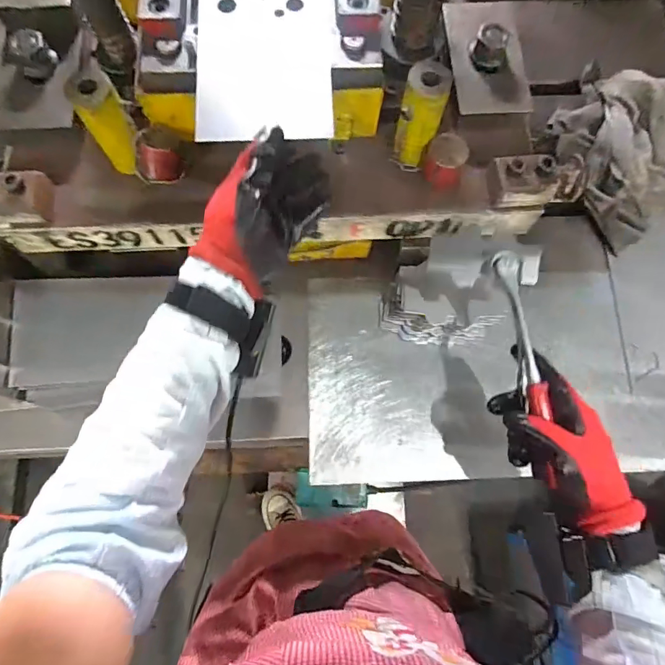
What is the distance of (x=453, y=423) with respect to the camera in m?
0.549

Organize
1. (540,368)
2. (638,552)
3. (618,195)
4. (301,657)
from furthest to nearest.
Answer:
(618,195), (540,368), (638,552), (301,657)

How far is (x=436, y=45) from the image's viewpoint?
476 millimetres

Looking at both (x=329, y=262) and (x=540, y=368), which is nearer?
(x=540, y=368)

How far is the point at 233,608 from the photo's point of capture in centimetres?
44.0

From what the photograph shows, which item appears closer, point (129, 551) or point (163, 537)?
point (129, 551)

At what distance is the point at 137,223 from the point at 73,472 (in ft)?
0.925

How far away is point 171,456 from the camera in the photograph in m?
0.310

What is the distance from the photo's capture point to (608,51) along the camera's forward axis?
74.8cm

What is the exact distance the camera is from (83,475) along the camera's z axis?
11.81 inches

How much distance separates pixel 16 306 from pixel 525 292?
23.91 inches

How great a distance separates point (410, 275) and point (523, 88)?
0.233 metres

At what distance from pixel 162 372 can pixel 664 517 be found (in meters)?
2.092

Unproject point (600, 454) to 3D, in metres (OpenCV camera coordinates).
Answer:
(0.227, 0.103, 0.377)

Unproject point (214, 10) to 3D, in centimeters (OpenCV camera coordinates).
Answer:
(-11.1, -30.3, 44.0)

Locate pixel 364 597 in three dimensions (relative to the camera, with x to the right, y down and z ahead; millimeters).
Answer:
(29, 239, 398)

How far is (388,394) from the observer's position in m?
0.563

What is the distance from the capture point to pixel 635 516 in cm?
35.6

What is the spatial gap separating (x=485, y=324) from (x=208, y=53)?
411 millimetres

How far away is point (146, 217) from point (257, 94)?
0.588 ft

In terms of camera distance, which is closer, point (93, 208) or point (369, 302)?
point (93, 208)

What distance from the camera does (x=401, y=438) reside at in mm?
546

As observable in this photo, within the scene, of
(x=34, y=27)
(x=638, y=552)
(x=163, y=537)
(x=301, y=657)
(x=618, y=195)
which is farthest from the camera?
(x=618, y=195)
